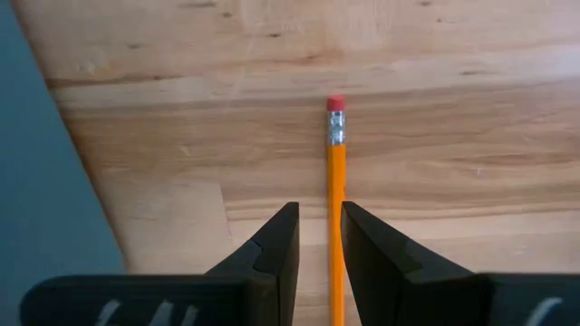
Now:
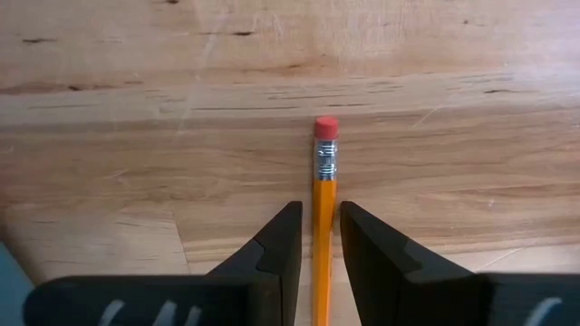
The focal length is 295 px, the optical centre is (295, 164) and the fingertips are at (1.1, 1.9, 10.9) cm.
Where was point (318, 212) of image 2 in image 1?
[332, 175]
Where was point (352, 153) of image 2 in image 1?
[357, 125]
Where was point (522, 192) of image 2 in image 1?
[507, 160]
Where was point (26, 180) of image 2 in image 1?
[115, 149]
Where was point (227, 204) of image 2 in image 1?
[262, 168]
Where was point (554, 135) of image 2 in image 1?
[525, 109]
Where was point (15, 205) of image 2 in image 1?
[105, 168]
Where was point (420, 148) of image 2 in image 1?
[412, 121]
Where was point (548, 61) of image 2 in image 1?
[509, 48]
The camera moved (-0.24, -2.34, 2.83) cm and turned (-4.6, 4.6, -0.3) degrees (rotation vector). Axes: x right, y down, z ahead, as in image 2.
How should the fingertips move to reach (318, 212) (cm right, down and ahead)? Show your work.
Same point in image 1: (332, 175)
Lens distortion: small
Without the rotation = (332, 175) rotated by (4.6, -4.6, 0.3) degrees = (308, 151)
Disparity in y = 151 - 212 = -61 px
Pixels from centre = 151 - 164 = -13 px
Depth = (focal length * move down - pixels from centre * move ahead) / disparity = (295 * (-2.34) - (-13) * 2.83) / (-61) = (-690.3 - (-36.79)) / (-61) = -653.51 / (-61) = 10.7 cm
Right of the camera = (x - centre x) * depth / focal length = (318 - 295) * 10.7 / 295 = 0.8 cm
Down from the camera = (y - centre y) * depth / focal length = (212 - 164) * 10.7 / 295 = 1.7 cm
Offset = (right, down, depth) - fingertips = (0.8, 1.7, 10.7) - (1.1, 1.9, 10.9) = (-0.3, -0.2, -0.2) cm
Between the fingers? yes
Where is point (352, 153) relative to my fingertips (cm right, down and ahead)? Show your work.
Same point in image 1: (357, 125)
Lens distortion: small
Without the rotation = (357, 125) rotated by (4.6, -4.6, 0.3) degrees = (334, 102)
Disparity in y = 102 - 153 = -51 px
Pixels from centre = 102 - 164 = -62 px
Depth = (focal length * move down - pixels from centre * move ahead) / disparity = (295 * (-2.34) - (-62) * 2.83) / (-51) = (-690.3 - (-175.46)) / (-51) = -514.84 / (-51) = 10.1 cm
Right of the camera = (x - centre x) * depth / focal length = (352 - 295) * 10.1 / 295 = 2.0 cm
Down from the camera = (y - centre y) * depth / focal length = (153 - 164) * 10.1 / 295 = -0.4 cm
Offset = (right, down, depth) - fingertips = (2.0, -0.4, 10.1) - (1.1, 1.9, 10.9) = (0.9, -2.3, -0.8) cm
Between the fingers? no
